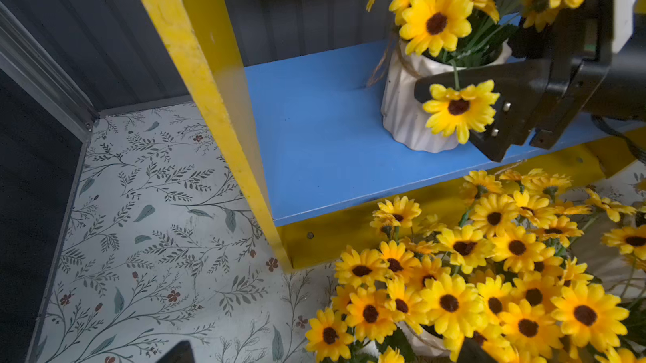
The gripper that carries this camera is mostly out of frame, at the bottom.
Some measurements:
Lining the jaws up with the white pot at <405, 117> requires a translation of 3 inches right and 2 inches up.
Right now, the blue board at <336, 164> is 7 inches from the gripper tips.
Counting only the direction the gripper points, the white pot at <405, 117> is ahead of the jaw tips by 7 inches.
